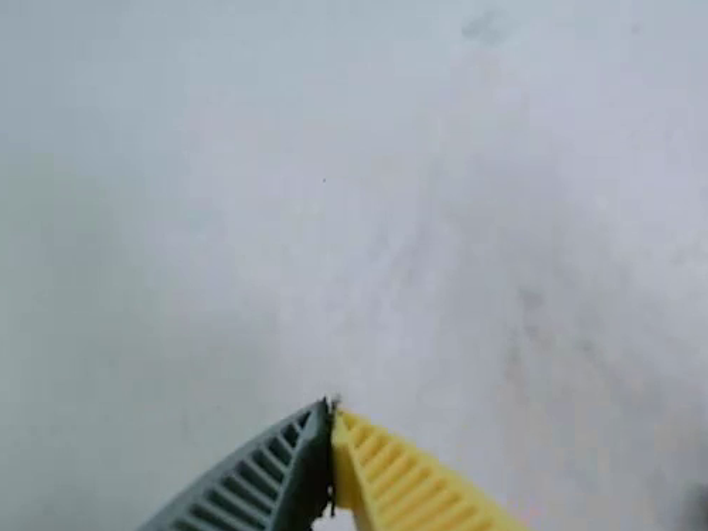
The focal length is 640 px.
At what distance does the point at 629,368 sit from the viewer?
0.211 metres

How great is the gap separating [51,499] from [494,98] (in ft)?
0.698

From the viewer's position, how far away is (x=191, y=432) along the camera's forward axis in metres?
0.204

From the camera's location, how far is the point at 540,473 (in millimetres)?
197

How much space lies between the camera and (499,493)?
7.64 inches

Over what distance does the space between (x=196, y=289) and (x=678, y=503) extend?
0.561ft

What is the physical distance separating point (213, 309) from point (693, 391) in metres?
0.163

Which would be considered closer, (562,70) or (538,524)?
(538,524)

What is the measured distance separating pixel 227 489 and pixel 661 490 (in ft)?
0.494

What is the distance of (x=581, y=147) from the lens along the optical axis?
247mm

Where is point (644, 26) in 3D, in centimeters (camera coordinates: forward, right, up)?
(27.7, 12.5, 10.3)

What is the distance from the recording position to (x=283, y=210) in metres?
0.240

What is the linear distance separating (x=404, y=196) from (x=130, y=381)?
0.117 metres

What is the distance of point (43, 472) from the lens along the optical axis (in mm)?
200

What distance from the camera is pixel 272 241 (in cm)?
23.5

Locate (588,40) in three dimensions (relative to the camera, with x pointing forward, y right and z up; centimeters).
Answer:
(27.2, 9.9, 9.5)

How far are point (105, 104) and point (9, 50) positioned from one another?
0.182ft

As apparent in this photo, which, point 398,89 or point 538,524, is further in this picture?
point 398,89

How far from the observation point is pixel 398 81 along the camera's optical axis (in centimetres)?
26.4

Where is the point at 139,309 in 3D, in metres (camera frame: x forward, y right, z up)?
(0.222, -0.074, -0.015)

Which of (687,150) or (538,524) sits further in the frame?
(687,150)
